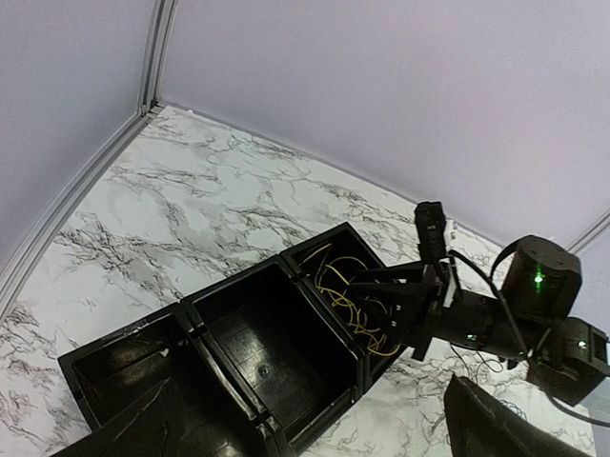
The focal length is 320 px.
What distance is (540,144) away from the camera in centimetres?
56.6

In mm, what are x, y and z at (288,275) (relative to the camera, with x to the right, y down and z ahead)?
(-23, 42, 330)

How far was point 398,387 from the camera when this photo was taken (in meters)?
0.38

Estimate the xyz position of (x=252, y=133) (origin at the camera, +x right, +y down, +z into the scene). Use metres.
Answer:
(-0.120, -0.207, 0.629)

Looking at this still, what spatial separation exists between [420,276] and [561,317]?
152 millimetres

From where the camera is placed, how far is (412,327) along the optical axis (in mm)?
287

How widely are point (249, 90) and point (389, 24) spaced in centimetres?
28.8

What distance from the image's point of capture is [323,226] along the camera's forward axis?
52.0 centimetres

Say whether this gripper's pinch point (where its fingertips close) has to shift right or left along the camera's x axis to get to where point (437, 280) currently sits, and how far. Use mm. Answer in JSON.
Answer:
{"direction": "right", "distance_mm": 121}

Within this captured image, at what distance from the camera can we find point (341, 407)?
302 mm

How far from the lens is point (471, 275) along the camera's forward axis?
1.998ft

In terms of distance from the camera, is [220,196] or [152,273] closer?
[152,273]

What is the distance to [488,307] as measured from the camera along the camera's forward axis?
0.909 feet

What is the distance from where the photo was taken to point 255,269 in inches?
12.59

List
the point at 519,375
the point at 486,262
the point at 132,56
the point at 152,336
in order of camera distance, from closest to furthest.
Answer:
the point at 152,336 < the point at 132,56 < the point at 519,375 < the point at 486,262

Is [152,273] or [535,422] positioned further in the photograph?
[535,422]

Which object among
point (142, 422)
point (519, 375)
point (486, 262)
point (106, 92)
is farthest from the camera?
point (486, 262)

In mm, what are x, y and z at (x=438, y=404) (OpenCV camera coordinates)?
(181, 239, 387)

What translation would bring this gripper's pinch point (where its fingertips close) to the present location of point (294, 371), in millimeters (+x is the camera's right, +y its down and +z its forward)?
(-20, 102, 250)

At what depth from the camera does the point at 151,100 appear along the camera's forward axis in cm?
57.1

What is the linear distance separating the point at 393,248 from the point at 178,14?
58.6 centimetres

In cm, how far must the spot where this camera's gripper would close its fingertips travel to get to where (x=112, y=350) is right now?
21.8

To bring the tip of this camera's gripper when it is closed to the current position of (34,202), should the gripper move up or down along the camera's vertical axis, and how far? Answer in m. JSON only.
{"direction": "up", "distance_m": 0.098}

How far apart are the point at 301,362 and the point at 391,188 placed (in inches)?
18.55

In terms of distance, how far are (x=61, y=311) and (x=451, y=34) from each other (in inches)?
27.40

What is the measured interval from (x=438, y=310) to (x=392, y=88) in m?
0.44

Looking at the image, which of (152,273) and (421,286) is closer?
(421,286)
